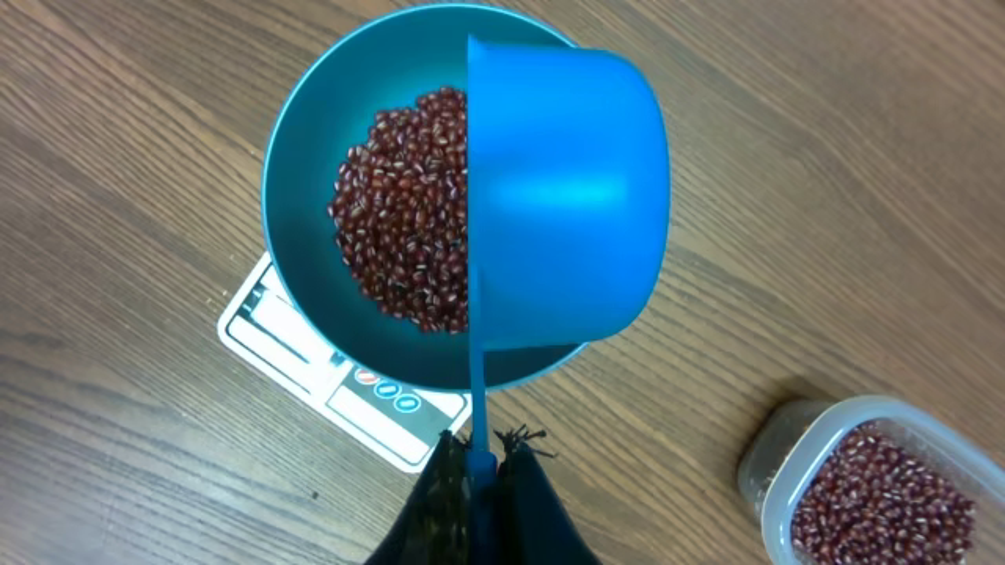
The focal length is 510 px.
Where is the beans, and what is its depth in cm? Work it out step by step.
Location: (399, 212)
Endpoints: (397, 110), (397, 317)
Size in the image = 317 − 110 = 207 px
Real size ≈ 10.9 cm
Distance = focal length × real size ÷ size in the image = 510 × 10.9 ÷ 207 = 26.9 cm
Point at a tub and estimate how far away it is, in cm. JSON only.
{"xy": [858, 481], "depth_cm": 32.0}
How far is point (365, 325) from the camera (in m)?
0.252
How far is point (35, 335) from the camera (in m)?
0.306
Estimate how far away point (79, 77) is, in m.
0.301
